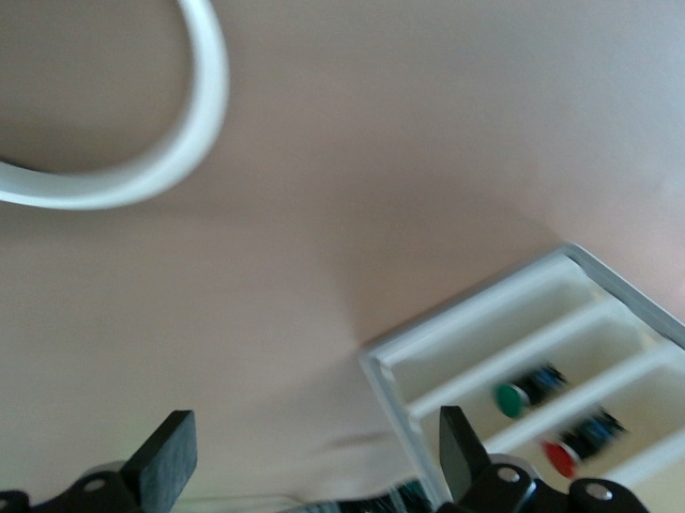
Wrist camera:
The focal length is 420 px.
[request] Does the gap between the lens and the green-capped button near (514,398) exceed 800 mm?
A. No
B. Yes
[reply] A
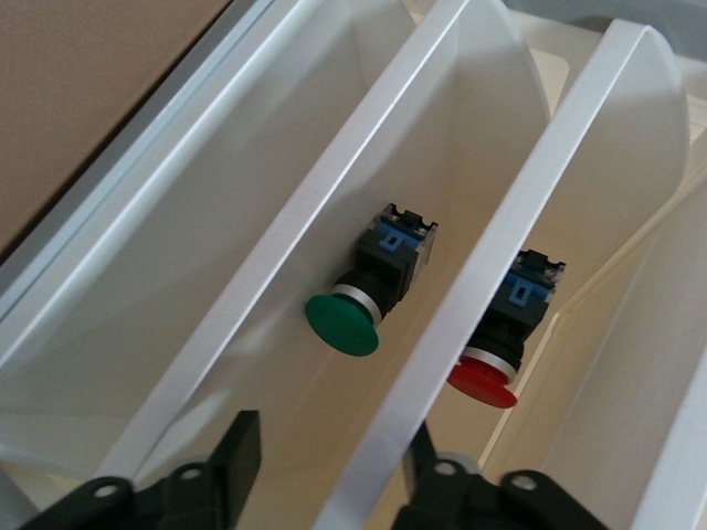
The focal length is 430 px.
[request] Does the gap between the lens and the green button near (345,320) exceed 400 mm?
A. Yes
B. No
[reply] B
